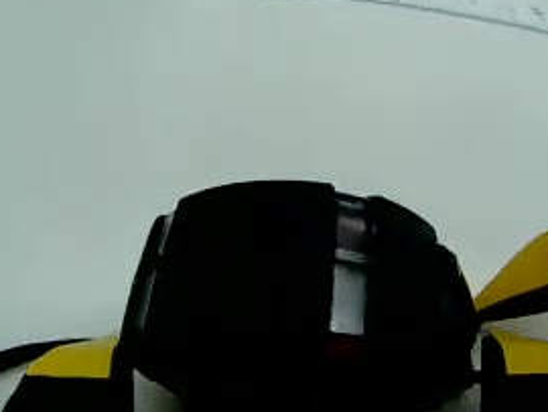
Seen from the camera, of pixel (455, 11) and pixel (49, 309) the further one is pixel (455, 11).
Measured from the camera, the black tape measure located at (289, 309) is 73 mm away.
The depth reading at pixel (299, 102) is 230 mm.
